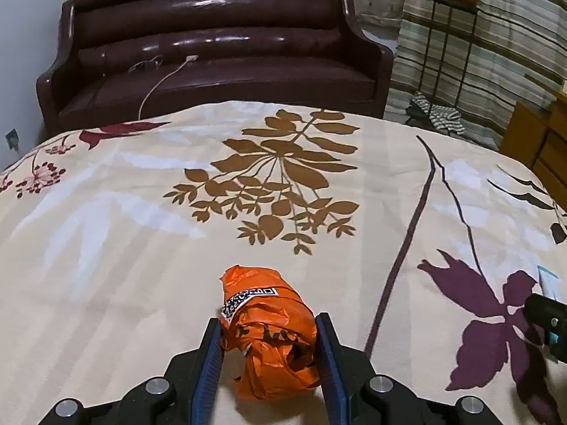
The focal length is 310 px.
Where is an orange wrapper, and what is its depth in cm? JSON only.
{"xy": [267, 321], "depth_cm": 10.0}
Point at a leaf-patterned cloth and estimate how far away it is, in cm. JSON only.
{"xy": [81, 271], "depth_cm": 16.3}
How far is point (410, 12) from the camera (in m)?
1.527
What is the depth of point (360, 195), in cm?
22.8
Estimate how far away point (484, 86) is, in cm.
148.7
